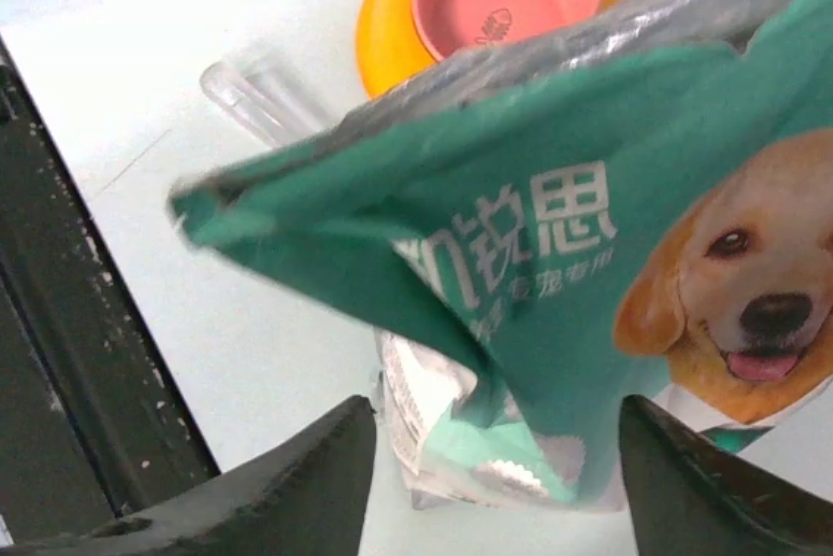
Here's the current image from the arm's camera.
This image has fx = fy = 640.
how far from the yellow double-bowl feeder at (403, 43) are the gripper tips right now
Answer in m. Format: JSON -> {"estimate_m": 0.37}
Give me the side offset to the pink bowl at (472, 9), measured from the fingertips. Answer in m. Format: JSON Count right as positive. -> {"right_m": -0.02}
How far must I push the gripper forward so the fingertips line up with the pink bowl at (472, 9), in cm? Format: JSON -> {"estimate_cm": 40}
